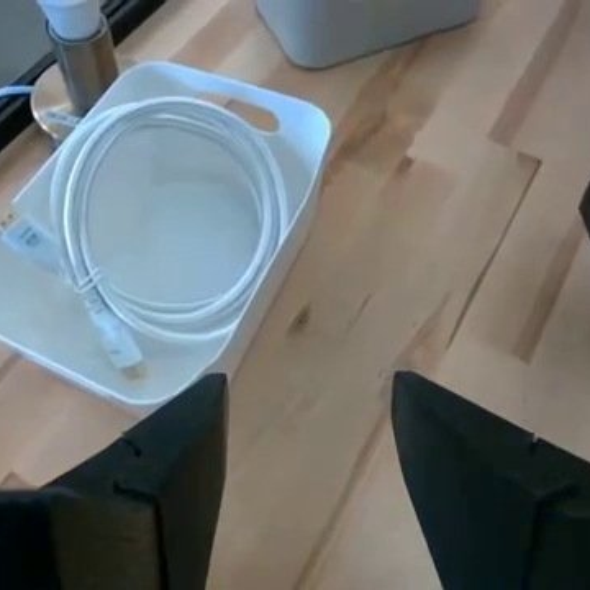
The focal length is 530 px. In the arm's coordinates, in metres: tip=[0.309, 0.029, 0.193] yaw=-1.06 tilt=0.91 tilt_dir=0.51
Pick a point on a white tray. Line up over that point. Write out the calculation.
White tray: pixel (226, 351)
Where the gripper would land: (284, 534)
Error right in the picture ≈ -0.029 m
Error up in the picture ≈ 0.078 m
Picture right, in the arm's axes = (cos(yaw), sin(yaw)) = (cos(-1.06), sin(-1.06)) = (0.489, -0.872)
Picture up, in the arm's axes = (-sin(yaw), cos(yaw)) = (0.872, 0.489)
Move = error right · picture right + error up · picture up = -0.029 · (0.489, -0.872) + 0.078 · (0.872, 0.489) = (0.054, 0.063) m
Goal = tip + move = (0.309, 0.029) + (0.054, 0.063) = (0.363, 0.092) m
Distance to move = √(0.054² + 0.063²) = 0.083 m
Lined up before the move (within 0.02 m)? 0.083 ≥ 0.02, so no
